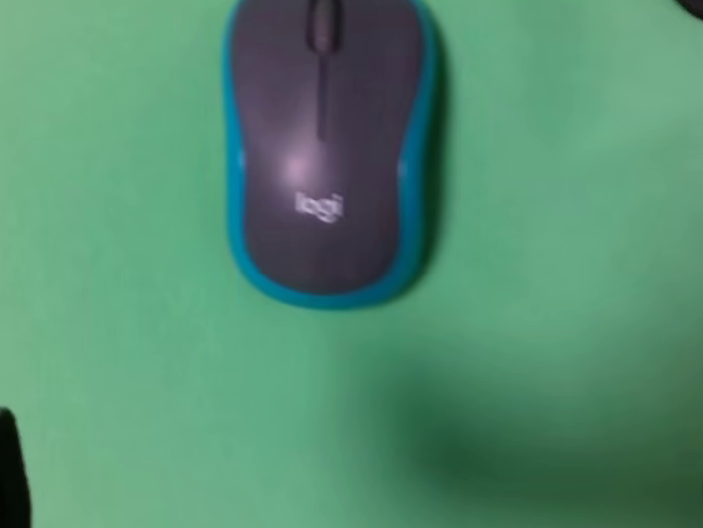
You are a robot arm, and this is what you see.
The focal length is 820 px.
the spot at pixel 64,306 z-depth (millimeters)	261
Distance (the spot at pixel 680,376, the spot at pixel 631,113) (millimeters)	82
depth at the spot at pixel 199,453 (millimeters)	266
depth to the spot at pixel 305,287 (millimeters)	229
